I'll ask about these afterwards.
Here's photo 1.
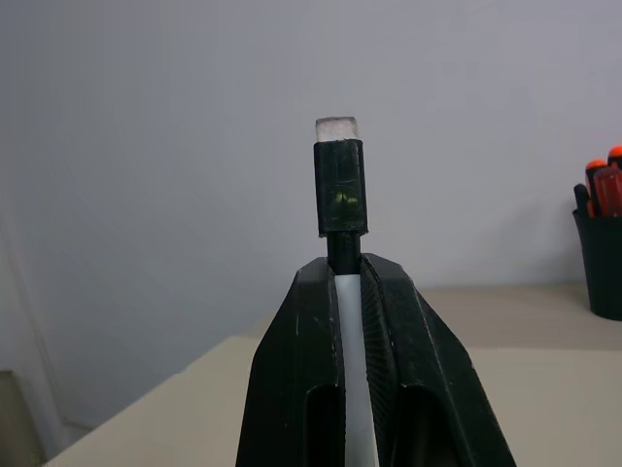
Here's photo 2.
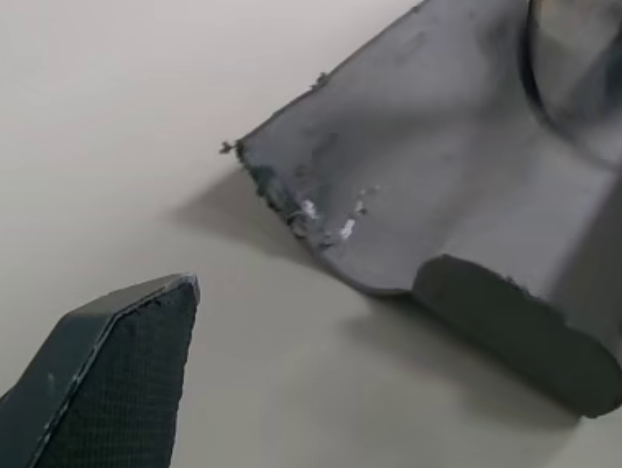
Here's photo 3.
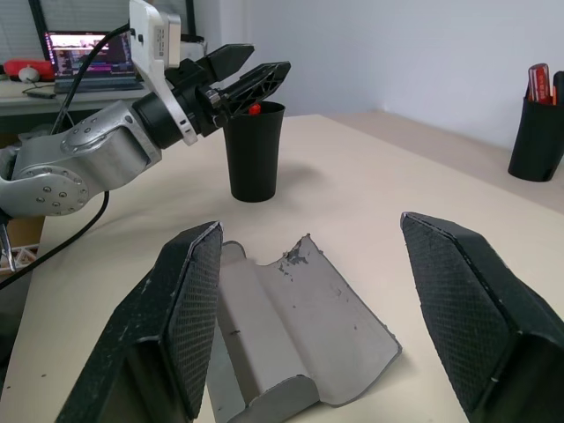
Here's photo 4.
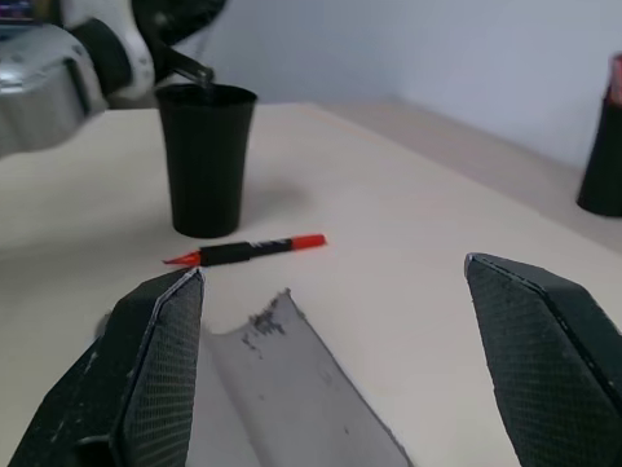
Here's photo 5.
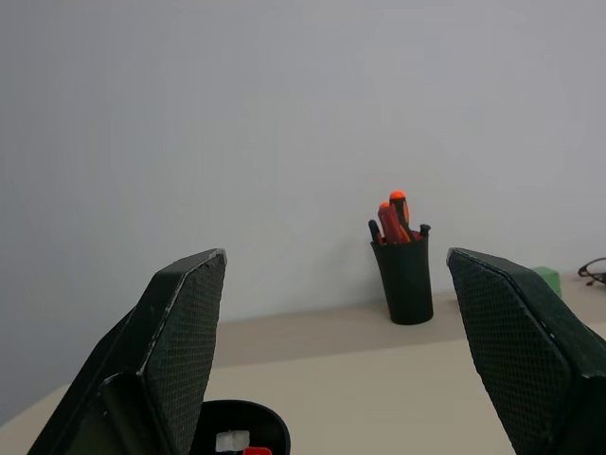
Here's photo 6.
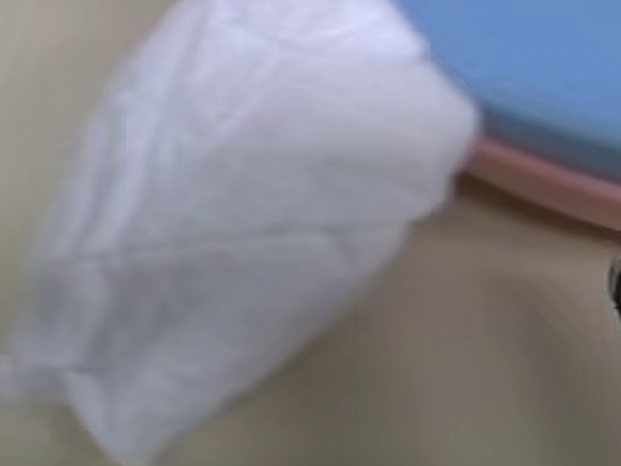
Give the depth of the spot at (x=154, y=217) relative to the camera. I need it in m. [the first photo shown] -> Close to 0.818 metres.
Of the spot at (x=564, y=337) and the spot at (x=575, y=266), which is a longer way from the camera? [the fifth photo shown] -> The spot at (x=575, y=266), I'd say.
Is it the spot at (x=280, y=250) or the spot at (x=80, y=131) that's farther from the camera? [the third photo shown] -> The spot at (x=280, y=250) is the farther one.
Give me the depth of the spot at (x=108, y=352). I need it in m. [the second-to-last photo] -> Looks like 0.060 metres.
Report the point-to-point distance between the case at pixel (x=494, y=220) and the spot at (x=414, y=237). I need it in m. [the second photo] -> approx 0.027 metres
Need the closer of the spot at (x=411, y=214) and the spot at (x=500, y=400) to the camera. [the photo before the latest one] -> The spot at (x=500, y=400).
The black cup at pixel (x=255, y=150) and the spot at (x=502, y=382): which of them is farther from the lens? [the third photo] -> the black cup at pixel (x=255, y=150)
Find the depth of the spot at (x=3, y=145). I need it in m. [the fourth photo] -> Maybe 0.293 metres.
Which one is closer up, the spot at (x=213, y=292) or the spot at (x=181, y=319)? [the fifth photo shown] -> That's the spot at (x=181, y=319).
